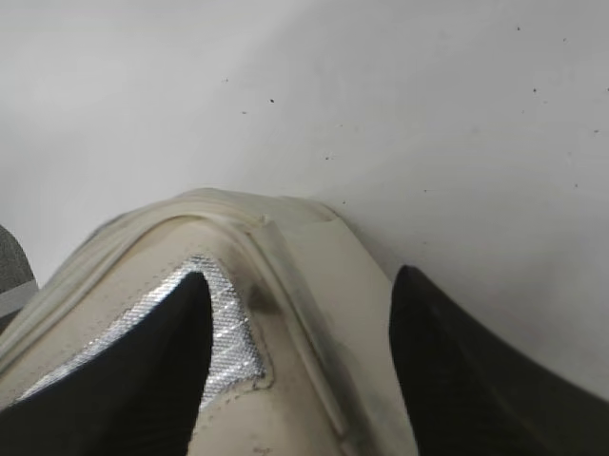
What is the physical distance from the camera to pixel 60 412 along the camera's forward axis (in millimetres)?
64

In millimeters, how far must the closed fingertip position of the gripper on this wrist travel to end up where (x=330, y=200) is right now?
140

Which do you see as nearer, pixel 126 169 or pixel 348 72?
pixel 348 72

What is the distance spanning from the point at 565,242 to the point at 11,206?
13.96 inches

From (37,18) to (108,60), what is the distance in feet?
0.227

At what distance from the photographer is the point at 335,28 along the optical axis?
0.251 meters

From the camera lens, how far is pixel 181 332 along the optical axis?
94 mm

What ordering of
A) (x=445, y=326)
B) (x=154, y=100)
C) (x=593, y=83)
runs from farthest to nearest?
1. (x=154, y=100)
2. (x=593, y=83)
3. (x=445, y=326)

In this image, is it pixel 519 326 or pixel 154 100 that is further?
pixel 154 100

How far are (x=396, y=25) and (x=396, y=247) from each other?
114mm

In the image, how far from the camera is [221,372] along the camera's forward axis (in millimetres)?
127

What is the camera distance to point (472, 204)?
232mm

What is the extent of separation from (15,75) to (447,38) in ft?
0.961

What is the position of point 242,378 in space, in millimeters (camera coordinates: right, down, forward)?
(-17, 45, 125)

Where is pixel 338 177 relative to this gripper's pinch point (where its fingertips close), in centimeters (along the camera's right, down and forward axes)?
(1.8, -4.4, 13.4)

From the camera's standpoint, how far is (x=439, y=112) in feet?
0.771

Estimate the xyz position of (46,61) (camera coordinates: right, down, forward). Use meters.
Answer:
(-0.178, -0.102, 0.322)

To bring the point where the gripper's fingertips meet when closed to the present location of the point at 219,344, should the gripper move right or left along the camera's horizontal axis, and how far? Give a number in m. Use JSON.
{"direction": "left", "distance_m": 0.023}

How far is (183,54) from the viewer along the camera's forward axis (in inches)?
11.20

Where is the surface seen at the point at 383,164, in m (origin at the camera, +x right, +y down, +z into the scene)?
(0.041, -0.024, 0.246)

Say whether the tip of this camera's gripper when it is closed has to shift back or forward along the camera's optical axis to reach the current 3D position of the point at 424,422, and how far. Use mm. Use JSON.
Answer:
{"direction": "back", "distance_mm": 25}

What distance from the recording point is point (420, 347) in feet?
0.318

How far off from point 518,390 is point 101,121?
304 mm

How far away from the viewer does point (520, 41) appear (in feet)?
0.724

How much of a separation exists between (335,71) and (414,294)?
17.7 centimetres

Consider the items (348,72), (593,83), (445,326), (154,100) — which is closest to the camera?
(445,326)

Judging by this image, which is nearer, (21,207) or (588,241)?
(588,241)
